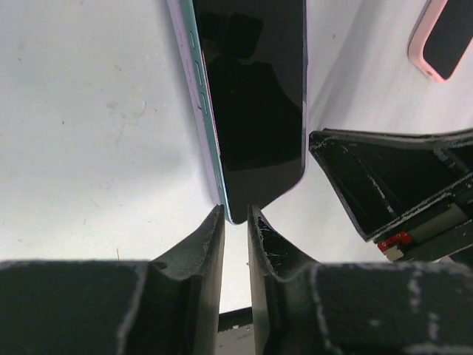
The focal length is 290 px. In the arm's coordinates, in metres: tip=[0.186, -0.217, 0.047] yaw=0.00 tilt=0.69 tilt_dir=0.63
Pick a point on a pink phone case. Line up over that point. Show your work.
Pink phone case: pixel (416, 48)
Going straight down, the gripper lands at: (197, 178)
Gap right in the picture ≈ 0.199 m
Gap up in the picture ≈ 0.062 m
Picture right, in the arm's axes = (cos(yaw), sin(yaw)) = (cos(0.00), sin(0.00)) = (1.000, 0.000)
Picture up, in the arm's axes = (-sin(yaw), cos(yaw)) = (0.000, 1.000)
Move = gap right × picture right + gap up × picture up = 0.199 × (1.000, 0.000) + 0.062 × (0.000, 1.000) = (0.199, 0.062) m
Target = tip + move = (0.186, -0.217) + (0.199, 0.062) = (0.385, -0.155) m
Distance to move = √(0.199² + 0.062²) = 0.208 m
Lined up before moving (within 0.02 m)? 0.208 ≥ 0.02, so no
